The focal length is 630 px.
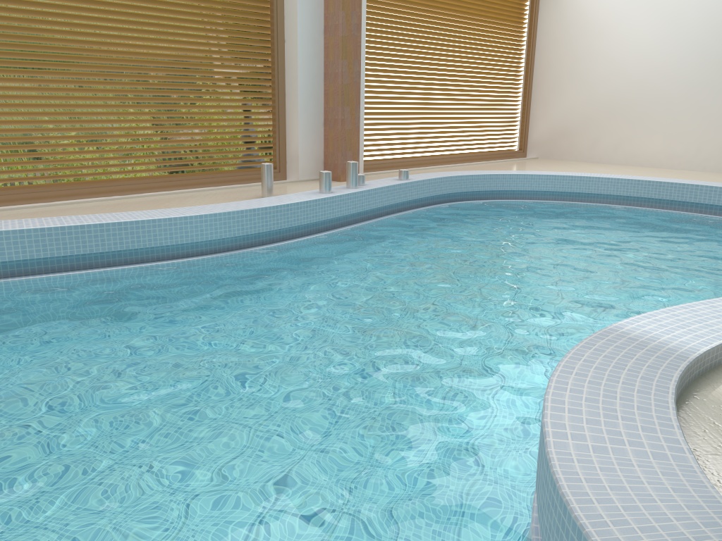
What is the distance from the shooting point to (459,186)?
744cm

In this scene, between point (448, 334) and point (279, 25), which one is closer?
point (448, 334)

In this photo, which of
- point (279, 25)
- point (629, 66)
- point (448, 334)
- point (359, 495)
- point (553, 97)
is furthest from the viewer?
point (553, 97)

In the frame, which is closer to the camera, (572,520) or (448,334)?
(572,520)

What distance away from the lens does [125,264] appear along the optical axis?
447cm

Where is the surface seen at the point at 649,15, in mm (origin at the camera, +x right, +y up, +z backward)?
(4236, 3739, -9173)

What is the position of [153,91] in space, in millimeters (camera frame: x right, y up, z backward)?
(-2055, 1776, -6188)

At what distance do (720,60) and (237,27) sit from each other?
659cm

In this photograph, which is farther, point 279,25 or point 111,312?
point 279,25

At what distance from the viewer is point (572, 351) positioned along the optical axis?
2.14m

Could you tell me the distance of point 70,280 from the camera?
4.06 m

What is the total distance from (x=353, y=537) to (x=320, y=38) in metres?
6.23

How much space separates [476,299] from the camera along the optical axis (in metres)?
3.82

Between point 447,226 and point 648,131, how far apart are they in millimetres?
5167

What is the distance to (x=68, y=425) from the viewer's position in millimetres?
2271

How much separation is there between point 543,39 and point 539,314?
8200mm

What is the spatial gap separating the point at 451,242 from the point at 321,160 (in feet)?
8.36

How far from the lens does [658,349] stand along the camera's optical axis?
7.15 feet

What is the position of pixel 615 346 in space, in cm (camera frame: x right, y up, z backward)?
(90, -27, -220)

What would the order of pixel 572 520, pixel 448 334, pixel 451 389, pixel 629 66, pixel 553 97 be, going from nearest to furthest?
pixel 572 520 < pixel 451 389 < pixel 448 334 < pixel 629 66 < pixel 553 97

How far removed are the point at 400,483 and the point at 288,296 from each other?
6.54ft

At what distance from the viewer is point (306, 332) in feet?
10.6

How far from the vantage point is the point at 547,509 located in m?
1.47
